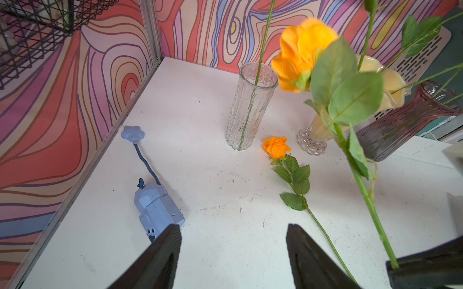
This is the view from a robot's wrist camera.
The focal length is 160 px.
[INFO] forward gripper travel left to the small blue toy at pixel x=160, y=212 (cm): 13.2
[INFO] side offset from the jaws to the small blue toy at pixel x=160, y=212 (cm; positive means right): -12.2
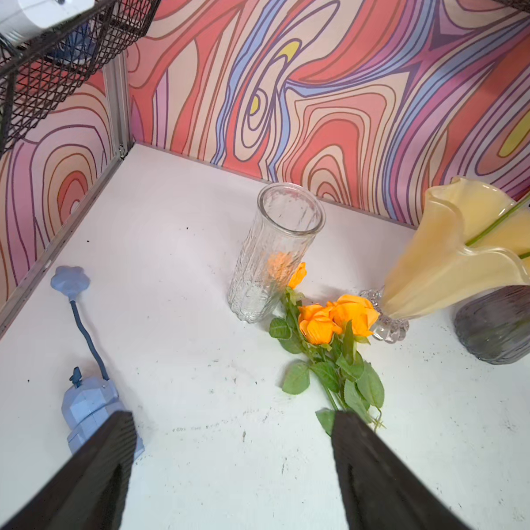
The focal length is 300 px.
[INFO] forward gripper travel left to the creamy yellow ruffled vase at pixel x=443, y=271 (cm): 24.0
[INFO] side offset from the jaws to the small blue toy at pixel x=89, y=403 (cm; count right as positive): -14.5
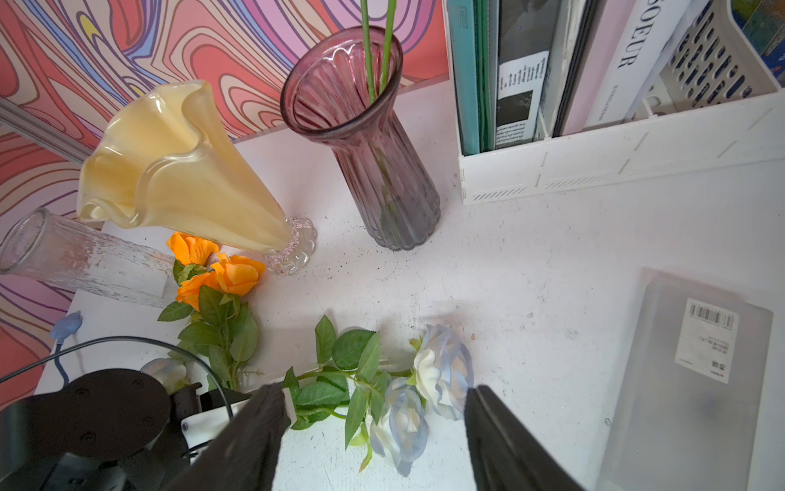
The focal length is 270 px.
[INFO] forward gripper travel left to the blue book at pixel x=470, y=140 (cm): 23.1
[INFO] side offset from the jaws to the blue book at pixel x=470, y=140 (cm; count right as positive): +9.0
